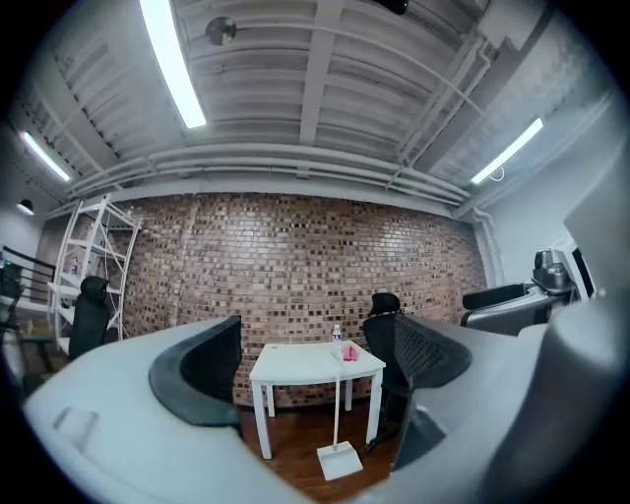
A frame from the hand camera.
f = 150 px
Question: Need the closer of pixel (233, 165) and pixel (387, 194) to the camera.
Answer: Pixel (233, 165), I think.

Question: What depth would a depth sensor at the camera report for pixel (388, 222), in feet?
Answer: Somewhere near 5.8 ft.

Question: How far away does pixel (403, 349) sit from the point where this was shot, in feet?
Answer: It's about 0.2 ft away.

